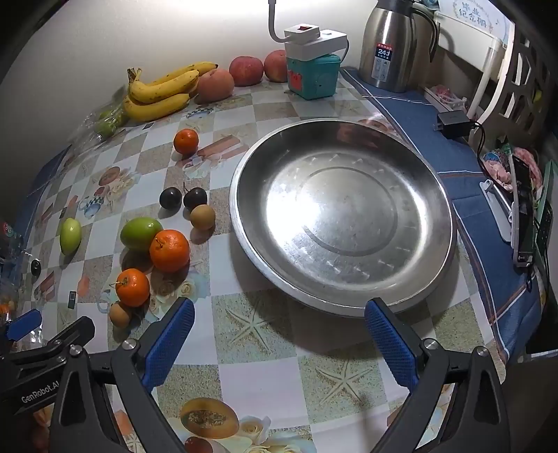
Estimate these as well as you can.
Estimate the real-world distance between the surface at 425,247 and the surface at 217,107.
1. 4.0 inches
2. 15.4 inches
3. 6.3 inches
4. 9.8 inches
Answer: 2
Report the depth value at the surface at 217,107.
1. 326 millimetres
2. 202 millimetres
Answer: 1
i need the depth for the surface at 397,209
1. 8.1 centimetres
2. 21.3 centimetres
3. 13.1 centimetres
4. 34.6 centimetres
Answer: 2
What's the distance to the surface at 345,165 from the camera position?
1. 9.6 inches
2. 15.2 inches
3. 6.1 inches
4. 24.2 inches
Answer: 1
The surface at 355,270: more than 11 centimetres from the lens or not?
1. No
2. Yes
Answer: 2
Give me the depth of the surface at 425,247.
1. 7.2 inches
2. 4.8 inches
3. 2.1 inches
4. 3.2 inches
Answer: 1
